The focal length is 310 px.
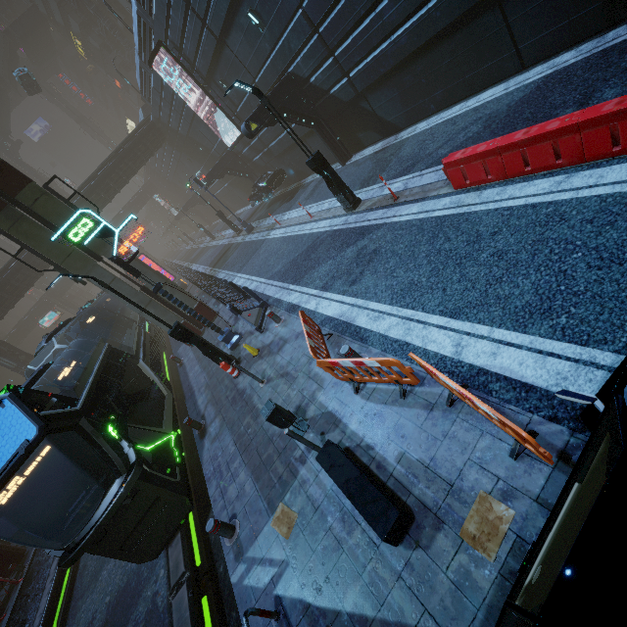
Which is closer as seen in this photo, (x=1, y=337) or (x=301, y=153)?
(x=301, y=153)

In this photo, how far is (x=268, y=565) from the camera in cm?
525

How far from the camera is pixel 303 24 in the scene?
1235 cm

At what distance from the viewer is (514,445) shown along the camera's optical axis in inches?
147

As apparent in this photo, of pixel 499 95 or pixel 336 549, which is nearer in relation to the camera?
pixel 336 549

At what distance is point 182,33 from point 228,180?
15105 mm

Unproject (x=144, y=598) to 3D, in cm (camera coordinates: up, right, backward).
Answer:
(-789, -469, -870)

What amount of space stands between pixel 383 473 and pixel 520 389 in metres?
2.32

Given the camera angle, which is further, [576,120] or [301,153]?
[301,153]

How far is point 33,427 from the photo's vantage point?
20.9 ft

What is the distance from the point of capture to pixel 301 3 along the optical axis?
12164mm

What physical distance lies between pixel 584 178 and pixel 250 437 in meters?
8.72

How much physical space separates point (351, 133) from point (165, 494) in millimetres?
16992

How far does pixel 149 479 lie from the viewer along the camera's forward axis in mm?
7605

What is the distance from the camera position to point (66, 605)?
1125 centimetres

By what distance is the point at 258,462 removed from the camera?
7.05 metres

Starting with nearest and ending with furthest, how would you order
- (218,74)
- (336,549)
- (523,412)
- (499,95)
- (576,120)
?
1. (523,412)
2. (336,549)
3. (576,120)
4. (499,95)
5. (218,74)

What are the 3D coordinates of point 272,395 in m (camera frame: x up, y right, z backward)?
(-2.17, -1.08, -8.30)

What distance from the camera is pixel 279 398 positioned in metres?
8.00

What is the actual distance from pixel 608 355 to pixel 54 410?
9.90m

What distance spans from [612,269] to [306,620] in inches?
252

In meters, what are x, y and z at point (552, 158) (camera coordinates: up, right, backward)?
(2.97, 4.57, -6.00)

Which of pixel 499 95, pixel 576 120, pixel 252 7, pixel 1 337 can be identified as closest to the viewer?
pixel 576 120
